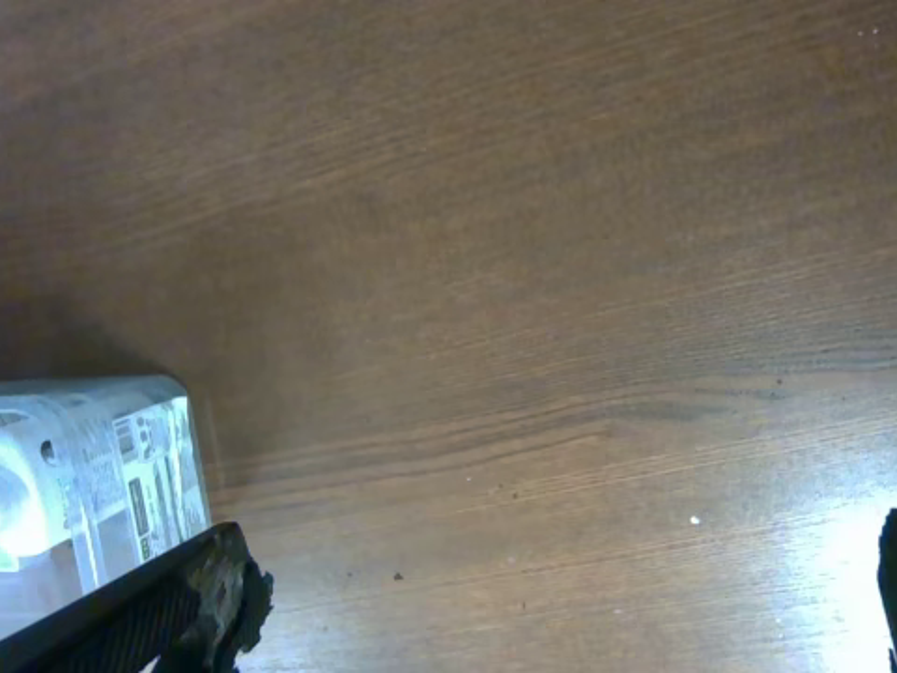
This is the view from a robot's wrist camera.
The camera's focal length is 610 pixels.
The container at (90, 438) sits 0.300 meters from the gripper's fingertips.
